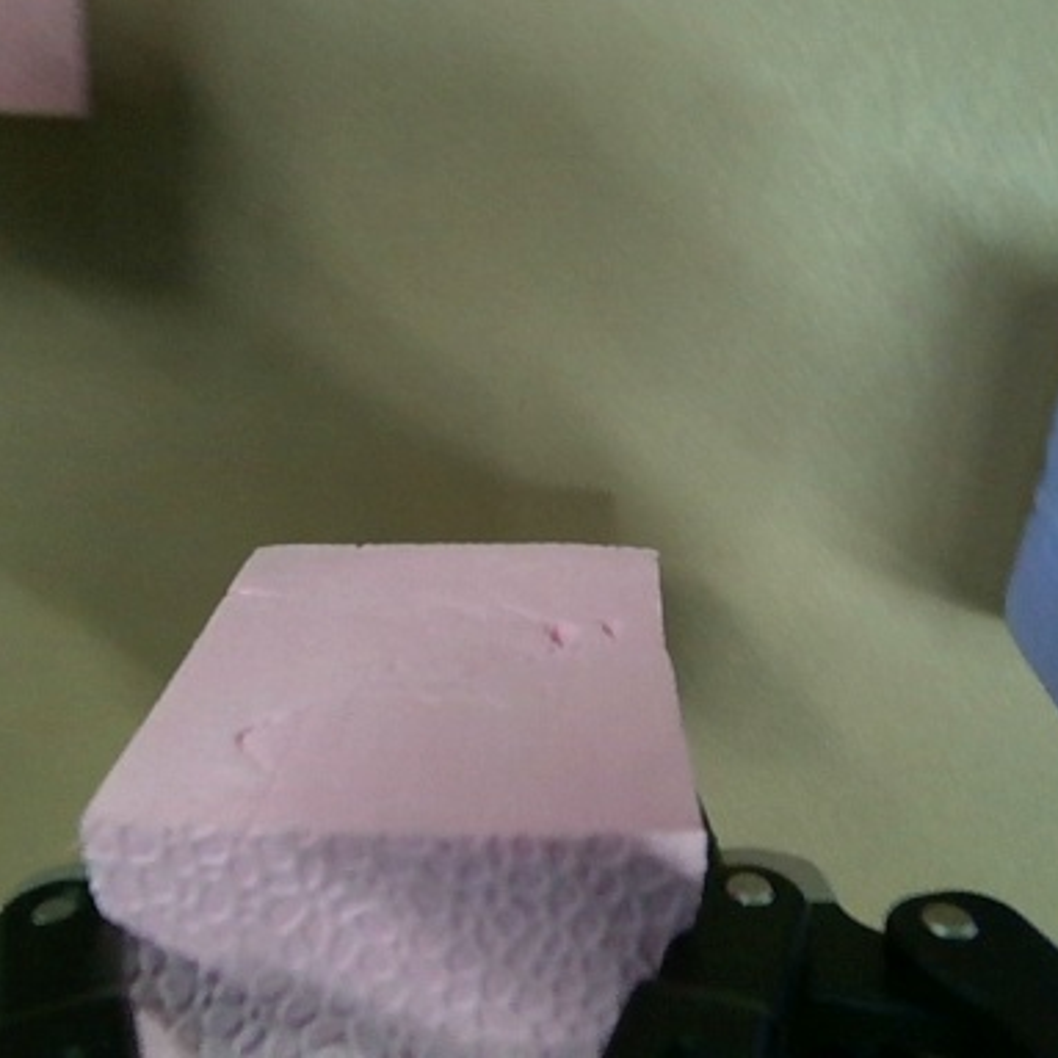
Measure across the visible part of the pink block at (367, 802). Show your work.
True span ≈ 5.9 cm
Edge pixels: (92, 805), (694, 799)
Span in pixels = sqrt((694 - 92)^2 + (805 - 799)^2) = 602 px
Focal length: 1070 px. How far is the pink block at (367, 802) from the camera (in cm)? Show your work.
Distance = focal length * true span / span in pixels = 1070 * 5.9 / 602 = 10.5 cm
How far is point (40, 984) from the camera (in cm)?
9.6
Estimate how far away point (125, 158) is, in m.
0.173
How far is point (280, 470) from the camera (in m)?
0.183
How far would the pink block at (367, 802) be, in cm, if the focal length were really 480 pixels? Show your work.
Distance = focal length * true span / span in pixels = 480 * 5.9 / 602 = 4.7 cm
